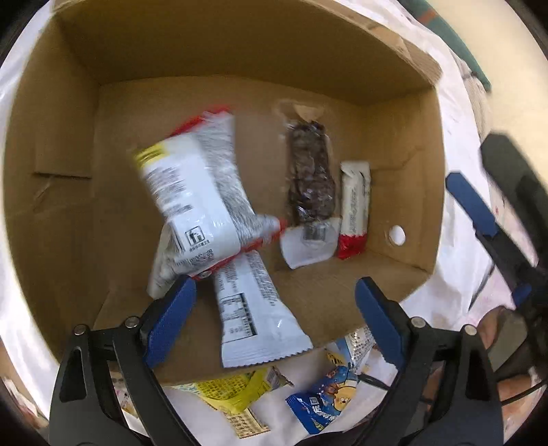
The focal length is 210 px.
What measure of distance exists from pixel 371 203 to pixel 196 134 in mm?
190

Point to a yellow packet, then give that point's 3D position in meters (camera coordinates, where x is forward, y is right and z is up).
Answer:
[236, 388], at (0.107, -0.026, -0.113)

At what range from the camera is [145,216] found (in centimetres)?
13.5

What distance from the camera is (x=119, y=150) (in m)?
0.118

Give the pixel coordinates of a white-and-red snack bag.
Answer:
[199, 192]

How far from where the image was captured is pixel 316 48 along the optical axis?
0.105m

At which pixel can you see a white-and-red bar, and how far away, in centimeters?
(355, 209), 20.2 centimeters

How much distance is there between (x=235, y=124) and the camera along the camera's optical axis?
0.499 ft

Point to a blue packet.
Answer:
(325, 401)

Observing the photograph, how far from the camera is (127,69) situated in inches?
3.69

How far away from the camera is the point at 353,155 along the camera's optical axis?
206mm

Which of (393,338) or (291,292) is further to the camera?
(291,292)

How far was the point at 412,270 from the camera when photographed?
0.555 ft

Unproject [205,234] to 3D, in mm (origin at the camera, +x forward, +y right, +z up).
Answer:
(101, -35, -7)

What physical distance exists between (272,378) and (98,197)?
0.193m

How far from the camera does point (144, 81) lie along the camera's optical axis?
0.115 meters

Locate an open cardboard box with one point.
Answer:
(58, 144)

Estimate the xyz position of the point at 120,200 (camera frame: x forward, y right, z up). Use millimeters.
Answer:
(125, -114, 15)

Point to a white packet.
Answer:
(250,309)

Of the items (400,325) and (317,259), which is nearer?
(400,325)

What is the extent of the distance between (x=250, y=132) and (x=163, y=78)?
0.289ft

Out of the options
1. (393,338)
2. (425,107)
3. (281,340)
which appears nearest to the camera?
(393,338)

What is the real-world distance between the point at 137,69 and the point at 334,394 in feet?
1.095
